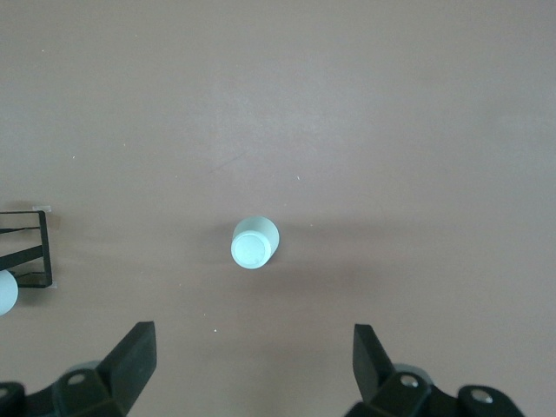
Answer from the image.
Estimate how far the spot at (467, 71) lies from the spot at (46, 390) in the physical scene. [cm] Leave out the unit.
60.9

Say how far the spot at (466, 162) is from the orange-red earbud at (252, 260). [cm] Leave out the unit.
Can't see any orange-red earbud

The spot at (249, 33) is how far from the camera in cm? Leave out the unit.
51.4

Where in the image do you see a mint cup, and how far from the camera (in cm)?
(254, 243), 46.4cm

